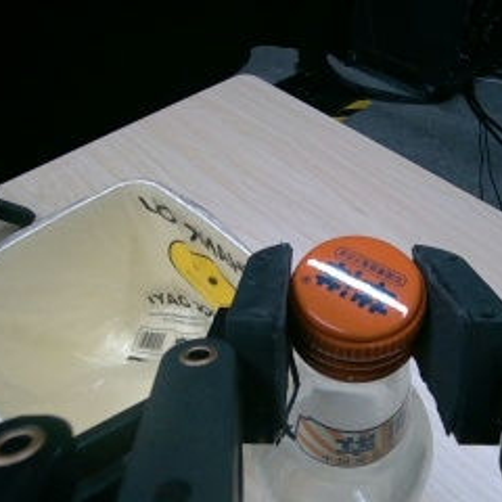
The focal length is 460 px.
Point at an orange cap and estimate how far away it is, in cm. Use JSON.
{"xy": [358, 285], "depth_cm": 8.9}
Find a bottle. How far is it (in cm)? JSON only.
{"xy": [352, 454], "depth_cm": 9.6}
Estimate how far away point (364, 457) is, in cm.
9.7
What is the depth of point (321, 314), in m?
0.08
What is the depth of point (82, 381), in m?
0.37
